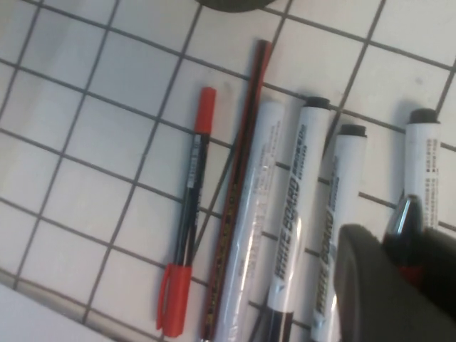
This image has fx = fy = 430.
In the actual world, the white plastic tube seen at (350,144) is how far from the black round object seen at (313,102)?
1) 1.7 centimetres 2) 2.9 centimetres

2

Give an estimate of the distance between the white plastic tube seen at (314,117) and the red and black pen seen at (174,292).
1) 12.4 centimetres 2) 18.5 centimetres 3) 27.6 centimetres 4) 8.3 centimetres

1

